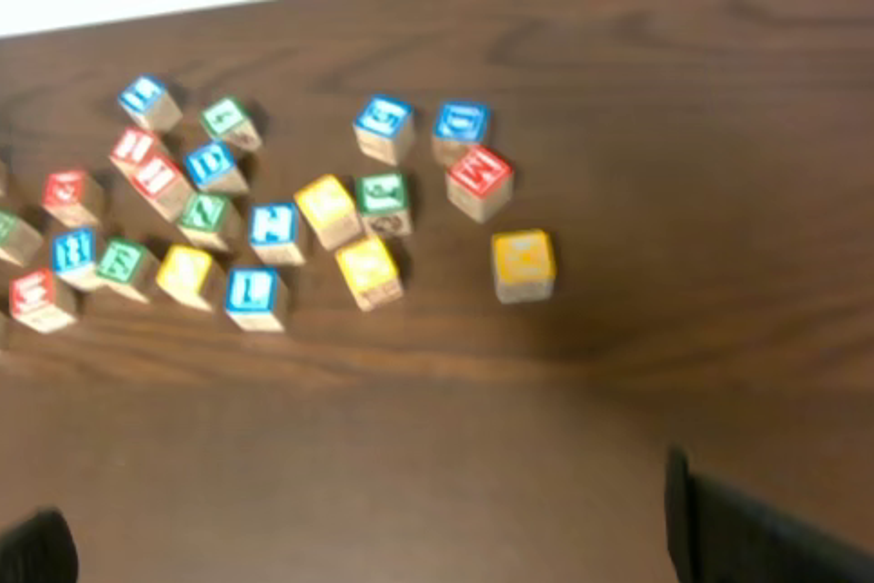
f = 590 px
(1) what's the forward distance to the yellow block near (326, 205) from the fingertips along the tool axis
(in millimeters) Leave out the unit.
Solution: 309
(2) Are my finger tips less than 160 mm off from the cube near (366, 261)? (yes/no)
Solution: No
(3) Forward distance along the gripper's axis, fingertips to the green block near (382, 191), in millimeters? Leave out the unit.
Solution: 308
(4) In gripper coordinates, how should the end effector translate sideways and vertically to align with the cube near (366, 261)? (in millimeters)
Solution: right 8, down 44
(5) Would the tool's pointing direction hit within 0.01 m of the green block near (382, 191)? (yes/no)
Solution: No
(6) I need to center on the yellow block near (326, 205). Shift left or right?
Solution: left
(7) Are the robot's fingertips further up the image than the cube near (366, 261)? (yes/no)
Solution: No
